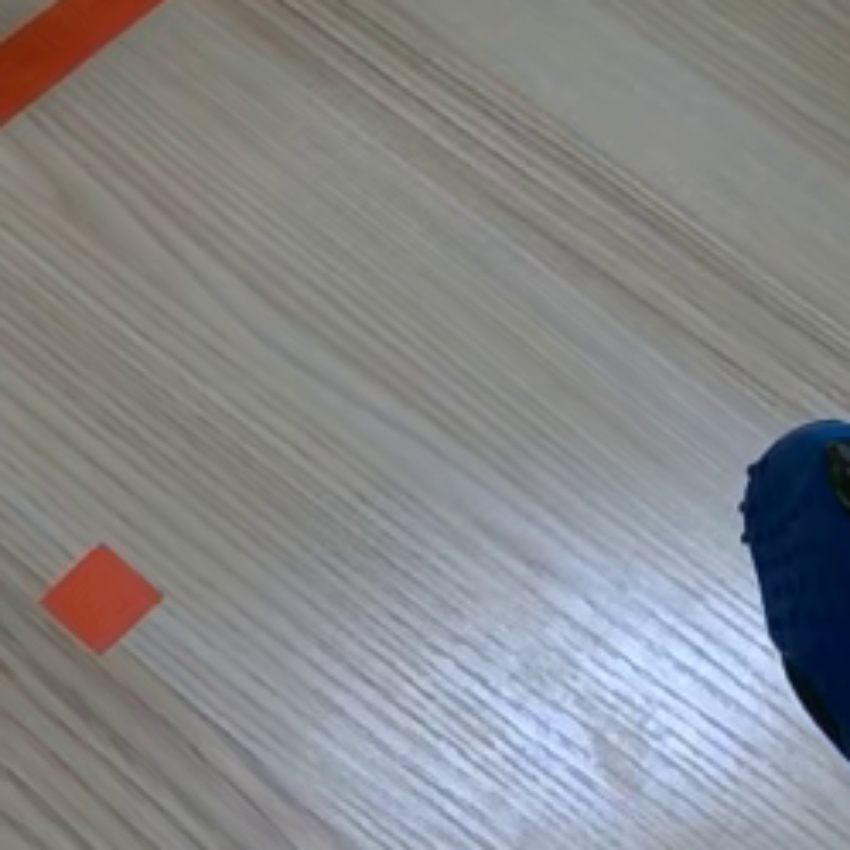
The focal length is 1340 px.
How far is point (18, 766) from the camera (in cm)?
28.8
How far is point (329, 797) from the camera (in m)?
0.30
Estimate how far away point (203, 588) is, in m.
0.31
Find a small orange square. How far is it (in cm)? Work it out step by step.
Pixel: (97, 595)
Edges: (70, 630), (131, 570)
Apparent size = sqrt((131 - 70)**2 + (630 - 570)**2) = 86 px
Real size ~ 2.0 cm
Depth = focal length * real size / apparent size = 1340 * 2.0 / 86 = 31.2 cm
